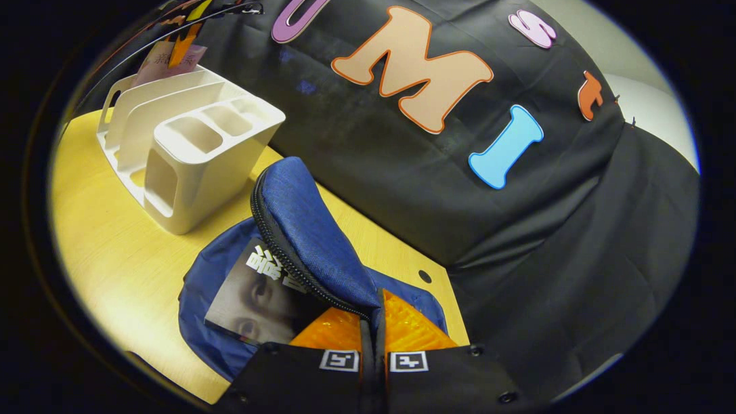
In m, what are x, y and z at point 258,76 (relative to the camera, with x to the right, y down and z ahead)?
(-0.351, -0.456, 0.492)

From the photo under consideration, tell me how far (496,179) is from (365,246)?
0.458 m

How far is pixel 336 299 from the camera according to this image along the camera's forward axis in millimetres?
107

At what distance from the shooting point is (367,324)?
97 mm

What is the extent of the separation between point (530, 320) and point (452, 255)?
17.38 inches

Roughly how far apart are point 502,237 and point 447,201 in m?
0.277

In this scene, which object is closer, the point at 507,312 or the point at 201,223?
the point at 201,223

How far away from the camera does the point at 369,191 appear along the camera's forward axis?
2.129 feet

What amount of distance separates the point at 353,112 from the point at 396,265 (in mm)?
488

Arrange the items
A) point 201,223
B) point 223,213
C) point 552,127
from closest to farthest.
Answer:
point 201,223
point 223,213
point 552,127

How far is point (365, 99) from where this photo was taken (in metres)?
0.507

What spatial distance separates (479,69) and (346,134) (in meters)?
0.432

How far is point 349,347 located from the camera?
0.078 metres

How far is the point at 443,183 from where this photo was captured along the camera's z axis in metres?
0.609

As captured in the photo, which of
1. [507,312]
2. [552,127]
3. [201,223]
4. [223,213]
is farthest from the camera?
[507,312]

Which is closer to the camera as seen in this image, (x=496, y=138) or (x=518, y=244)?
(x=496, y=138)

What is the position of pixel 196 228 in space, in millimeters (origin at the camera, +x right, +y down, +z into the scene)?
(-250, 39, 238)

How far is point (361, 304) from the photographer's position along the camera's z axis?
0.109 m

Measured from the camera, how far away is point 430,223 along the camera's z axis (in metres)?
0.675

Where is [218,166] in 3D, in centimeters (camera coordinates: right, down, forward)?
(-18.1, -5.3, 21.1)

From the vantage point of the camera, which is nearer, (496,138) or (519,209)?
(496,138)

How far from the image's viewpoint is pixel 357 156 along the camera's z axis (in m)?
0.600

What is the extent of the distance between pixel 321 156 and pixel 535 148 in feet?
2.221
